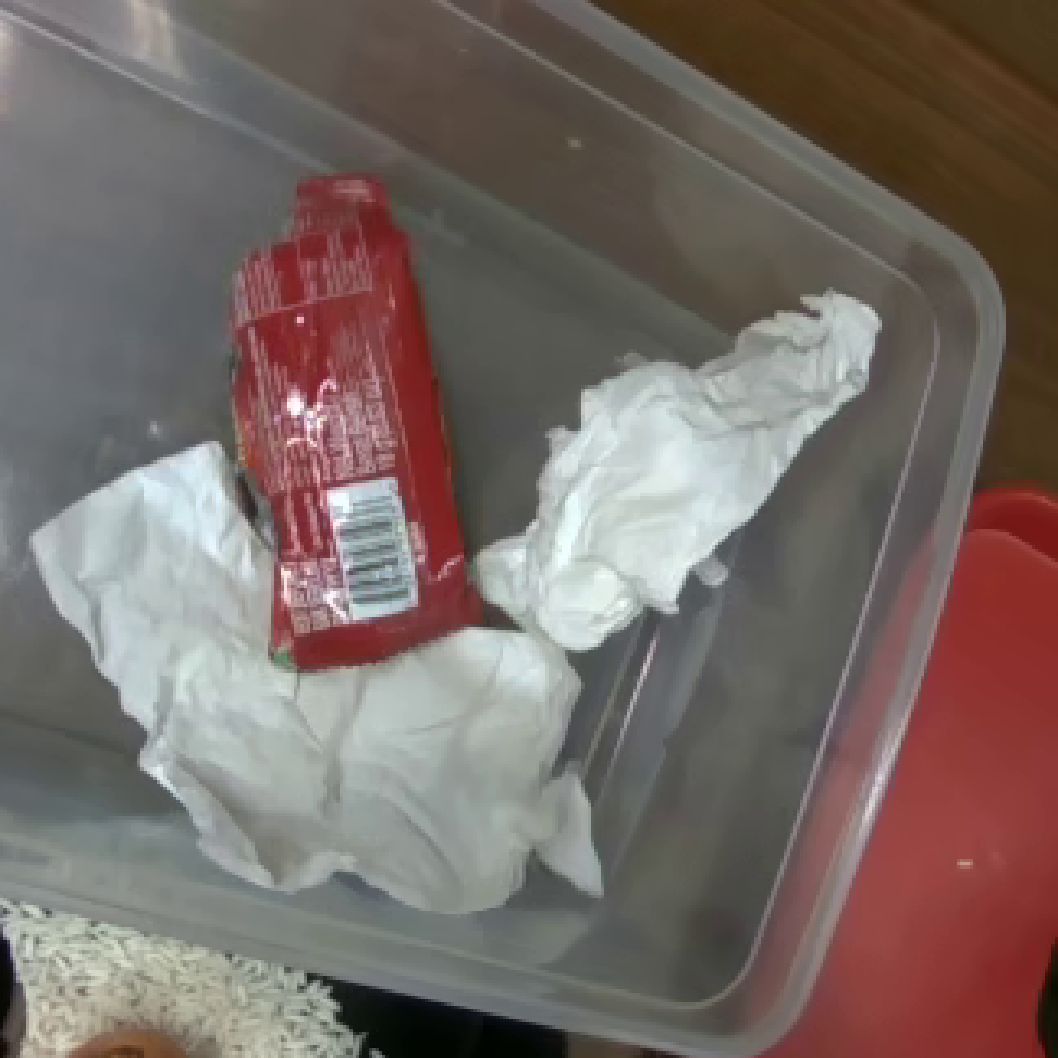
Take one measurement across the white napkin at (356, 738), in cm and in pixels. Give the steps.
Physical size ≈ 16.3 cm
Opposite edges: (33, 545), (599, 883)
Size in the image = √((599 - 33)² + (883 - 545)²) = 659 px
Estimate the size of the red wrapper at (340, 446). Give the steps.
Physical size ≈ 11.5 cm
Opposite edges: (294, 206), (381, 658)
Size in the image = √((381 - 294)² + (658 - 206)²) = 460 px
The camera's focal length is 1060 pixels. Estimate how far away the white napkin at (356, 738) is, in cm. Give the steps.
Distance = focal length · physical size / size in the image = 1060 · 16.3 / 659 = 26.2 cm
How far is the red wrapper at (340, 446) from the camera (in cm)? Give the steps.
Distance = focal length · physical size / size in the image = 1060 · 11.5 / 460 = 26.5 cm
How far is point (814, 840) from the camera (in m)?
0.229
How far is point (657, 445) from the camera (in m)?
0.281
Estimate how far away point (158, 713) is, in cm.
23.9
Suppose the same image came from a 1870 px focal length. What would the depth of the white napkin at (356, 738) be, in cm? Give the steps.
Distance = focal length · physical size / size in the image = 1870 · 16.3 / 659 = 46.3 cm
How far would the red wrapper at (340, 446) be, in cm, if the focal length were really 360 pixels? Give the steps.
Distance = focal length · physical size / size in the image = 360 · 11.5 / 460 = 9.0 cm
